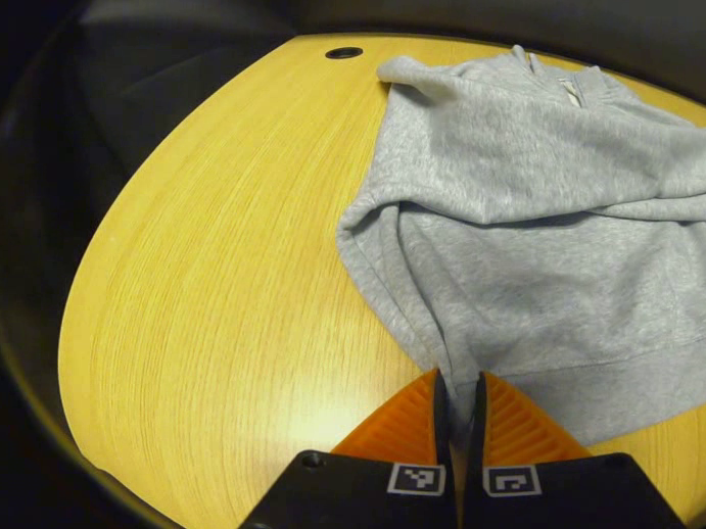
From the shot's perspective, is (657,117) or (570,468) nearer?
(570,468)

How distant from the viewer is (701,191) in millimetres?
140

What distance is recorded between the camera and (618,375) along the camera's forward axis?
0.116 metres

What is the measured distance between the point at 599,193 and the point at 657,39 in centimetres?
46.8

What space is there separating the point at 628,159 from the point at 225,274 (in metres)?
0.283

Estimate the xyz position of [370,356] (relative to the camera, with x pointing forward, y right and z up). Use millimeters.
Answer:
(160, 6, -53)

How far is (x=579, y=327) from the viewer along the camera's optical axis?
0.134 m

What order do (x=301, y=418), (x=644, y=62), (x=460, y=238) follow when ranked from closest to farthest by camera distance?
1. (x=301, y=418)
2. (x=460, y=238)
3. (x=644, y=62)

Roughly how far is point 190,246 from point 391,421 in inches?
7.38

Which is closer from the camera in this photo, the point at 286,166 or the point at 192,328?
the point at 192,328

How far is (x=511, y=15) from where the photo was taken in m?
0.314

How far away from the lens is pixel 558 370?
127 millimetres

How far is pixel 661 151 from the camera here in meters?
0.140

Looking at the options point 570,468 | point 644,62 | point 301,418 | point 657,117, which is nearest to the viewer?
point 570,468

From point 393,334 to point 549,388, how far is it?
81mm

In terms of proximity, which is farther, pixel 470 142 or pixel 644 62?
pixel 644 62

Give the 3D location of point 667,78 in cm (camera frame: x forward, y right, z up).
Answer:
(26.7, 50.0, 37.2)

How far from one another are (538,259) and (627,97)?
0.311 meters

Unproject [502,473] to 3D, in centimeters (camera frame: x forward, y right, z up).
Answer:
(6.2, 3.1, -6.2)

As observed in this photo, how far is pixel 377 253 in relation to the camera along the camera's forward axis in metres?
0.181

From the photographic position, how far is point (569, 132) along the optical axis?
153 mm

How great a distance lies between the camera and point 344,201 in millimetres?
217

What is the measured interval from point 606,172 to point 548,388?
16.4 cm
